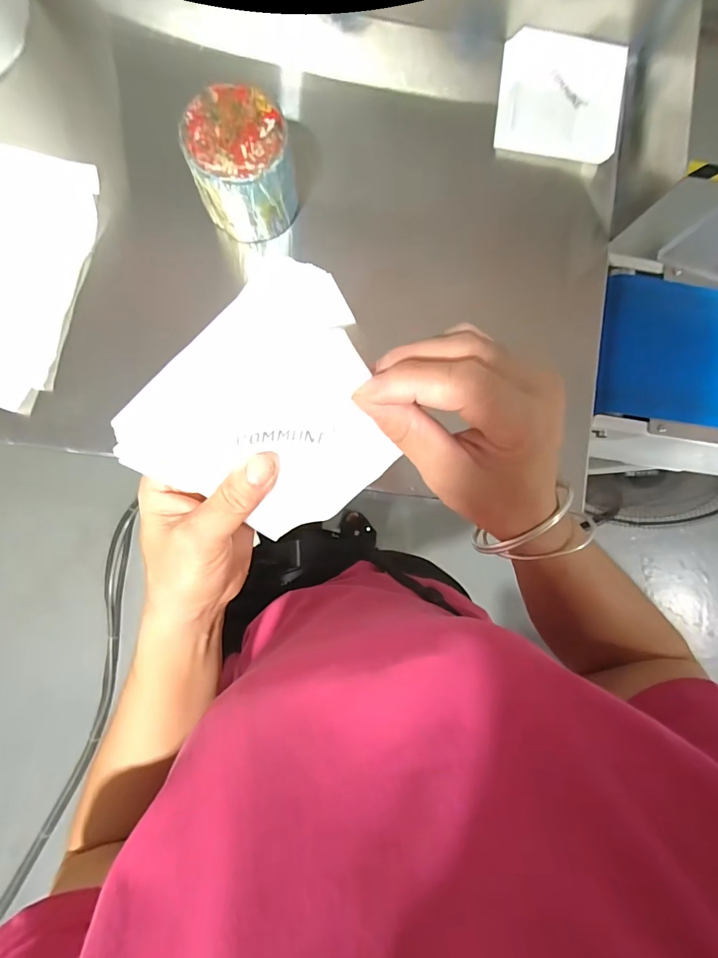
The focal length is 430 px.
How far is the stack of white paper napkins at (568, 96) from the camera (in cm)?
46.0
